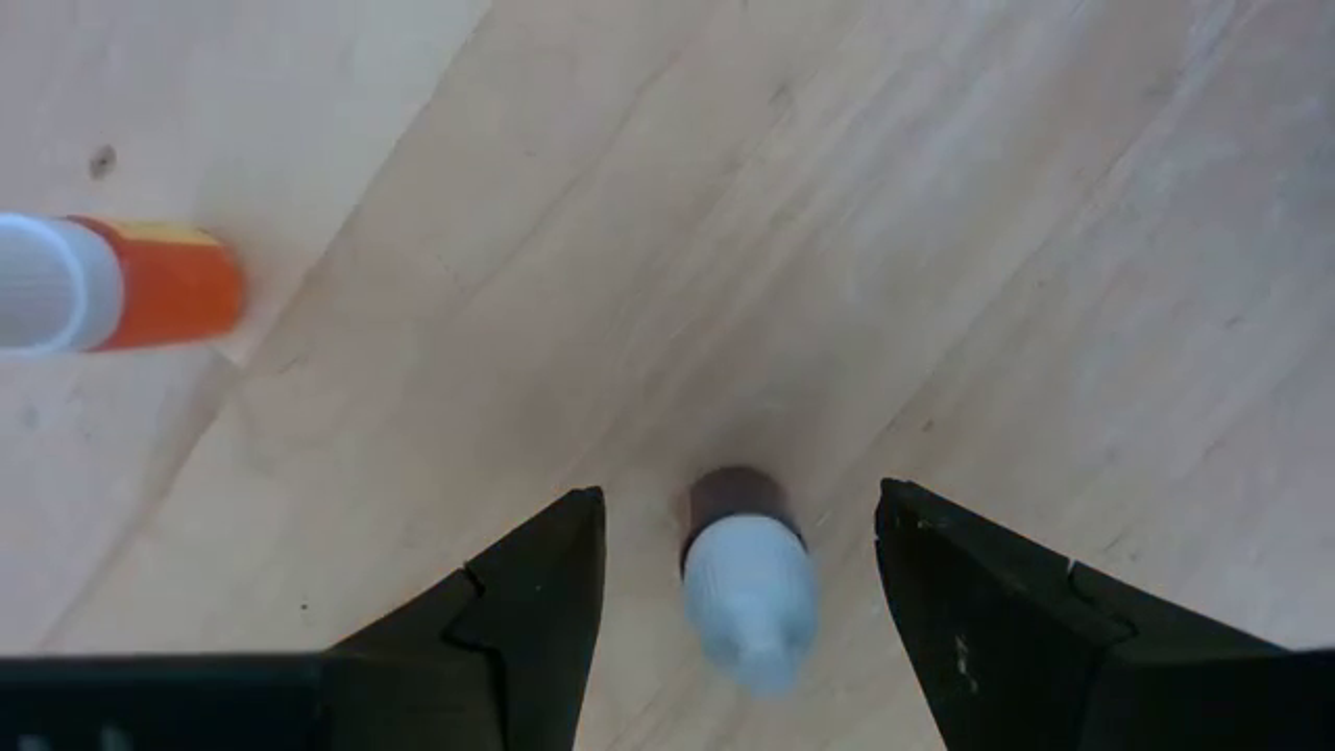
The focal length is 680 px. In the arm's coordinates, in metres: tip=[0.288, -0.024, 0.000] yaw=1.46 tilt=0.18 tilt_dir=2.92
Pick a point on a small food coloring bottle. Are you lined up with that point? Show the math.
Small food coloring bottle: at (745, 574)
Where the gripper would land: (735, 501)
Error right in the image ~ -0.002 m
Error up in the image ~ -0.002 m
Image right, in the arm's axes = (cos(yaw), sin(yaw)) = (cos(1.46), sin(1.46)) = (0.111, 0.994)
Image up, in the arm's axes = (-sin(yaw), cos(yaw)) = (-0.994, 0.111)
Move = error right * image right + error up * image up = -0.002 * (0.111, 0.994) + (-0.002) * (-0.994, 0.111) = (0.002, -0.002) m
New position = tip + move = (0.288, -0.024) + (0.002, -0.002) = (0.290, -0.026) m
Distance to move = sqrt(0.002**2 + (-0.002)**2) = 0.003 m
Lined up (within 0.02 m)? 0.003 < 0.02, so yes
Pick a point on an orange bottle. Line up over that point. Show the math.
Orange bottle: at (126, 291)
Where the gripper would land: (735, 501)
Error right in the image ~ -0.084 m
Error up in the image ~ 0.034 m
Image right, in the arm's axes = (cos(yaw), sin(yaw)) = (cos(1.46), sin(1.46)) = (0.111, 0.994)
Image up, in the arm's axes = (-sin(yaw), cos(yaw)) = (-0.994, 0.111)
Move = error right * image right + error up * image up = -0.084 * (0.111, 0.994) + 0.034 * (-0.994, 0.111) = (-0.043, -0.080) m
New position = tip + move = (0.288, -0.024) + (-0.043, -0.080) = (0.245, -0.104) m
Distance to move = sqrt((-0.043)**2 + (-0.080)**2) = 0.091 m
Lined up already (within 0.02 m)? 0.091 >= 0.02, so no
